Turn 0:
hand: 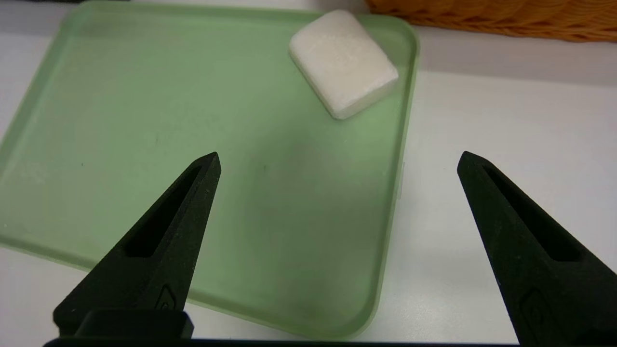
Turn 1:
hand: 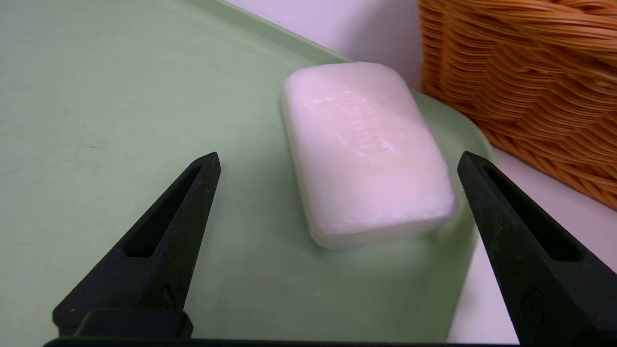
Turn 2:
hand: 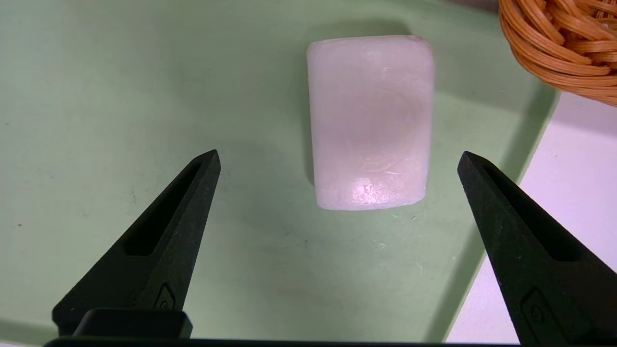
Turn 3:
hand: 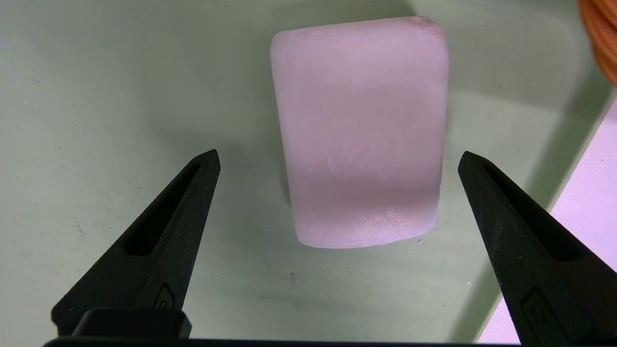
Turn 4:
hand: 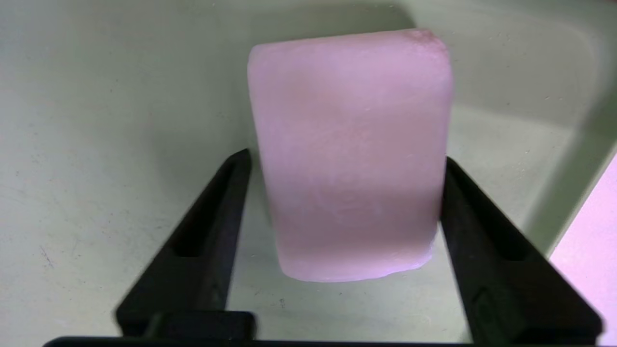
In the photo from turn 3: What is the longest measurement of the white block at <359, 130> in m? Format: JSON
{"result_m": 0.085}
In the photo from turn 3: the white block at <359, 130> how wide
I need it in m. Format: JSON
{"result_m": 0.058}
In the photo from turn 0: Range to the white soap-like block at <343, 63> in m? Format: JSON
{"result_m": 0.246}
